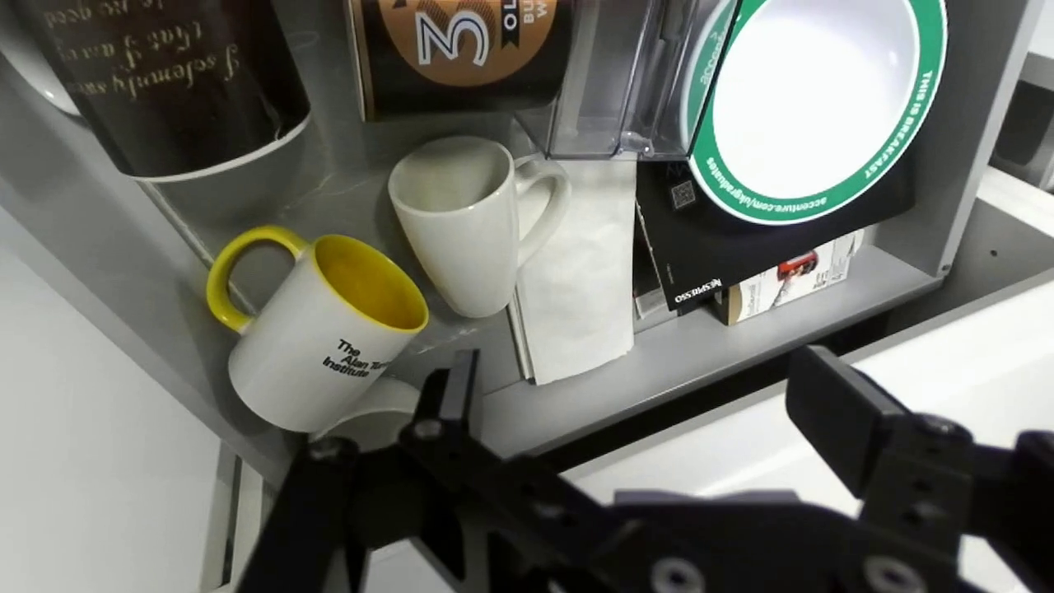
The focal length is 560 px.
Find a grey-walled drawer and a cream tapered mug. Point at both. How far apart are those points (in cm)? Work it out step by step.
Grey-walled drawer: pixel (974, 156), depth ~ 38.6 cm
Cream tapered mug: pixel (464, 247), depth ~ 31.3 cm
Difference in the image plane ~ 34.9 cm
Depth difference = 38.6 - 31.3 = 7.3 cm
Straight-line distance = sqrt(difference in the image plane**2 + depth difference**2) = sqrt(34.9**2 + 7.3**2) = 35.7 cm
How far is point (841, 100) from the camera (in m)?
0.350
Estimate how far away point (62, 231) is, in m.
0.260
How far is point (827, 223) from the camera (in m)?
0.426
